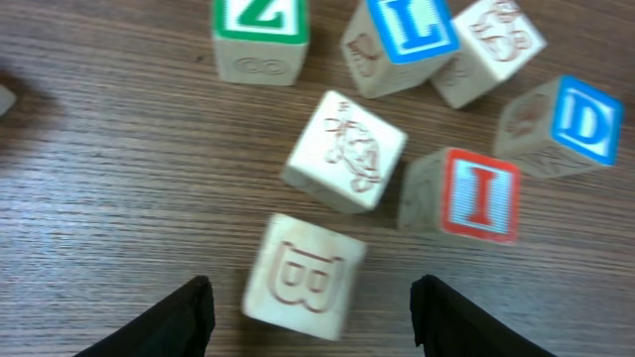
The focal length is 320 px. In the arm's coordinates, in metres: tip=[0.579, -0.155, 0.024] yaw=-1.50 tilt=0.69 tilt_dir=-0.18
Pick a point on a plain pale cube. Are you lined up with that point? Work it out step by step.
Plain pale cube: pixel (310, 259)
Spot straight below the gripper: (315, 293)
Offset right in the image ≈ -0.001 m
Offset up in the image ≈ 0.009 m
Image right, in the arm's axes = (cos(yaw), sin(yaw)) = (cos(-1.50), sin(-1.50)) = (0.071, -0.997)
Image up, in the arm's axes = (-sin(yaw), cos(yaw)) = (0.997, 0.071)
Move = offset right × image right + offset up × image up = -0.001 × (0.071, -0.997) + 0.009 × (0.997, 0.071) = (0.009, 0.002) m
Target = tip + move = (0.579, -0.155) + (0.009, 0.002) = (0.588, -0.153) m
Distance to move = √(0.009² + 0.002²) = 0.009 m
Lined up (within 0.02 m)? 0.009 < 0.02, so yes
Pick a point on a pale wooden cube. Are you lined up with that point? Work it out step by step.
Pale wooden cube: pixel (342, 160)
Spot straight below the gripper: (315, 293)
Offset right in the image ≈ 0.008 m
Offset up in the image ≈ 0.041 m
Image right, in the arm's axes = (cos(yaw), sin(yaw)) = (cos(-1.50), sin(-1.50)) = (0.071, -0.997)
Image up, in the arm's axes = (-sin(yaw), cos(yaw)) = (0.997, 0.071)
Move = offset right × image right + offset up × image up = 0.008 × (0.071, -0.997) + 0.041 × (0.997, 0.071) = (0.041, -0.005) m
Target = tip + move = (0.579, -0.155) + (0.041, -0.005) = (0.620, -0.160) m
Distance to move = √(0.041² + (-0.005)²) = 0.041 m
Lined up (within 0.02 m)? 0.041 ≥ 0.02, so no
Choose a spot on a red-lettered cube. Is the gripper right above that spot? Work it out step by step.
Red-lettered cube: pixel (461, 184)
Spot straight below the gripper: (315, 293)
Offset right in the image ≈ 0.050 m
Offset up in the image ≈ 0.035 m
Image right, in the arm's axes = (cos(yaw), sin(yaw)) = (cos(-1.50), sin(-1.50)) = (0.071, -0.997)
Image up, in the arm's axes = (-sin(yaw), cos(yaw)) = (0.997, 0.071)
Move = offset right × image right + offset up × image up = 0.050 × (0.071, -0.997) + 0.035 × (0.997, 0.071) = (0.038, -0.047) m
Target = tip + move = (0.579, -0.155) + (0.038, -0.047) = (0.617, -0.202) m
Distance to move = √(0.038² + (-0.047)²) = 0.060 m
Lined up (within 0.02 m)? 0.060 ≥ 0.02, so no
